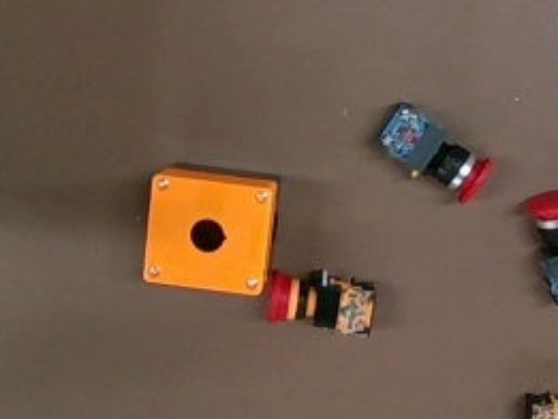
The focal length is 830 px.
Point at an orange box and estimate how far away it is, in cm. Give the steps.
Position in the image: (212, 219)
Endpoints: (148, 222), (273, 238)
Apparent size = √((273 - 148)² + (238 - 222)²) = 126 px
True size ≈ 8.1 cm
Distance = focal length · true size / apparent size = 830 · 8.1 / 126 = 53.4 cm
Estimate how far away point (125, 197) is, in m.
0.592
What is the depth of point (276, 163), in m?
0.588
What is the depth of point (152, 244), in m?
0.536
